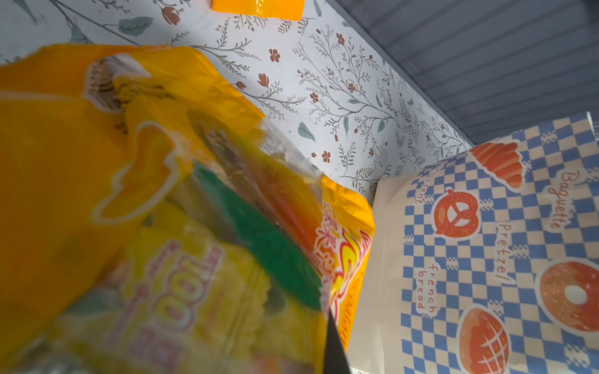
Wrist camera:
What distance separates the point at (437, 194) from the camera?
From the lens, the point at (437, 194) is about 28.9 cm away.
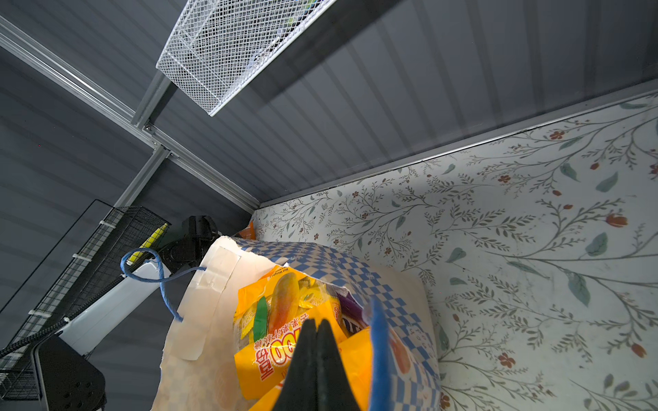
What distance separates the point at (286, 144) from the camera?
From the lens, the point at (286, 144) is about 64.7 cm away.
